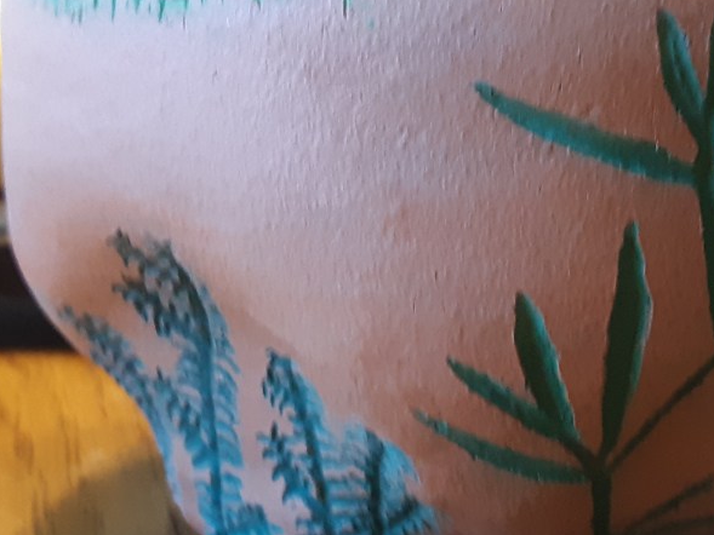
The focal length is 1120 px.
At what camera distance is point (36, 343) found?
326 mm

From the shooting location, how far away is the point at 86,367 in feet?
1.00

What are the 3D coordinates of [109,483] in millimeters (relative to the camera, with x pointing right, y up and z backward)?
(-46, -41, -219)

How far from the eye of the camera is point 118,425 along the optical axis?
0.25 metres

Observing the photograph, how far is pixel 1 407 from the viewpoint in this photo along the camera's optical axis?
0.87 ft

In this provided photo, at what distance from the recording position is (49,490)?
21cm

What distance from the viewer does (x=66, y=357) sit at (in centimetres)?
31

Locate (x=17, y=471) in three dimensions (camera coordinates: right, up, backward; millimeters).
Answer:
(-65, -39, -223)

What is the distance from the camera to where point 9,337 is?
331 millimetres

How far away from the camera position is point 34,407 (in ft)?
0.88

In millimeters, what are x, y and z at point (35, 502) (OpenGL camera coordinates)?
(-57, -42, -207)

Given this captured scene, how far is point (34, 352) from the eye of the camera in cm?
32
